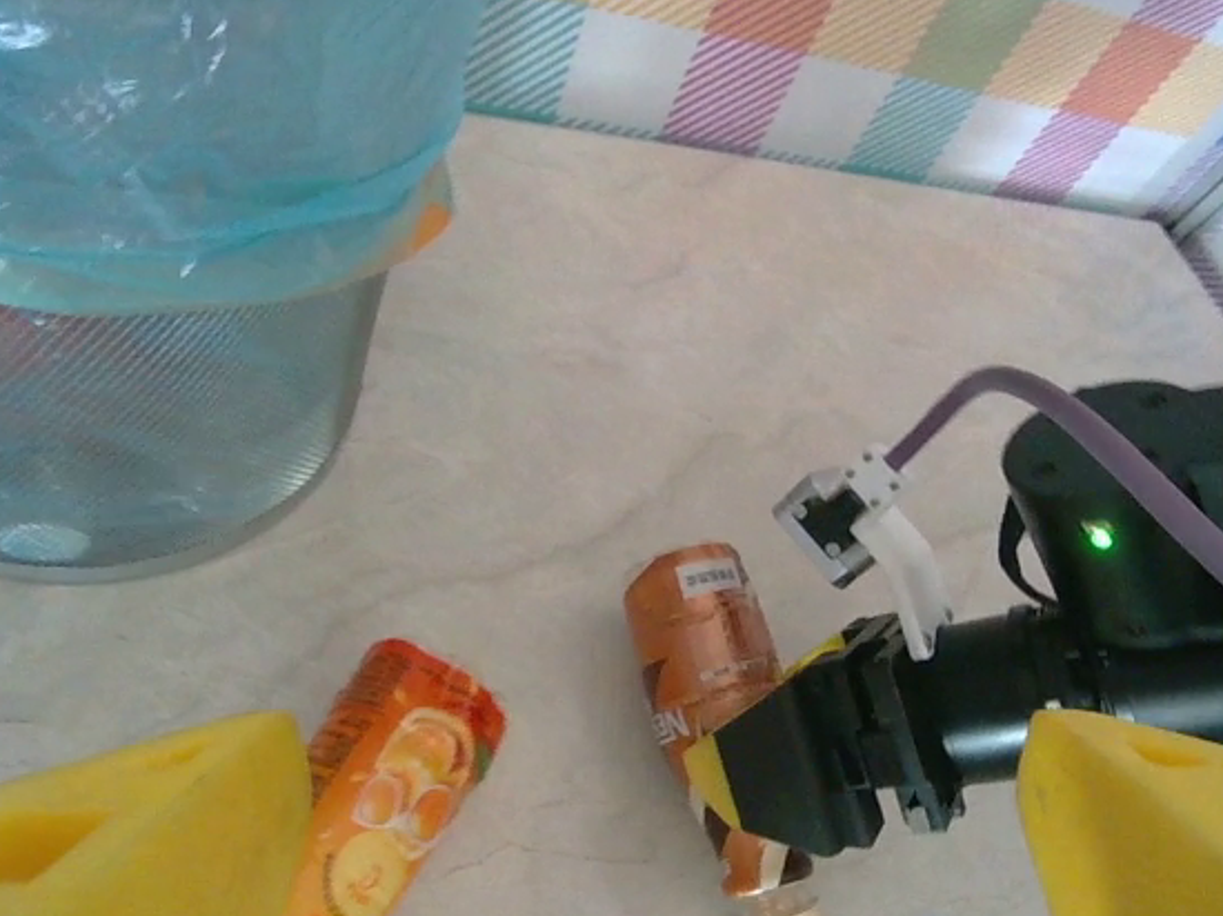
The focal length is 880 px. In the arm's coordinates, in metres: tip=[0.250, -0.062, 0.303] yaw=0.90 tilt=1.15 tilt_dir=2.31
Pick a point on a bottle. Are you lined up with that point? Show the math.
Bottle: pixel (701, 636)
Going straight down, the gripper lands: below the picture
Error right in the picture ≈ 0.098 m
Error up in the picture ≈ 0.125 m
Picture right, in the arm's axes = (cos(yaw), sin(yaw)) = (cos(0.90), sin(0.90)) = (0.622, 0.783)
Picture up, in the arm's axes = (-sin(yaw), cos(yaw)) = (-0.783, 0.622)
Move = error right × picture right + error up × picture up = 0.098 × (0.622, 0.783) + 0.125 × (-0.783, 0.622) = (-0.037, 0.154) m
Goal = tip + move = (0.250, -0.062) + (-0.037, 0.154) = (0.213, 0.092) m
Length of the move = √((-0.037)² + 0.154²) = 0.158 m
Lined up (within 0.02 m)? 0.158 ≥ 0.02, so no
